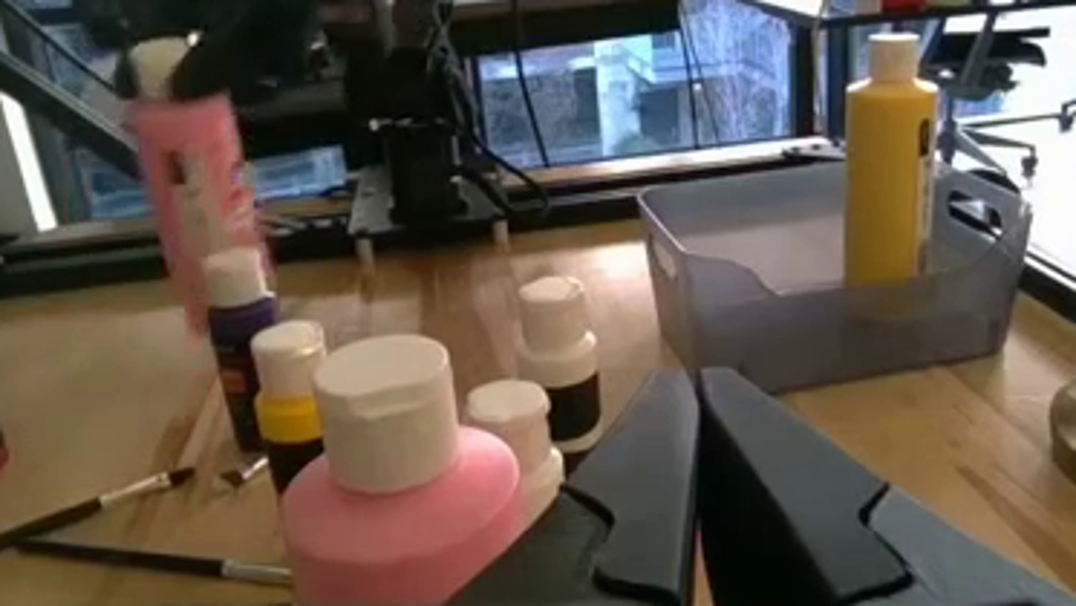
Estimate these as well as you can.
So the gripper opens to 10 centimetres. Is the yellow bottle located at <892, 108> too wide for it? -> No.
To reach where the pink bottle located at <399, 506> sits, must the yellow bottle located at <892, 108> move closer to the camera or farther from the camera? -> Closer.
Destination is the paintbrush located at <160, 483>. Moving the pink bottle located at <399, 506> there: closer to the camera or farther from the camera? -> Farther.
Given that the pink bottle located at <399, 506> won't move, must the yellow bottle located at <892, 108> go left or right to reach it? -> Left.
Compared with the pink bottle located at <399, 506>, is the paintbrush further right or left in the photo? -> Left.
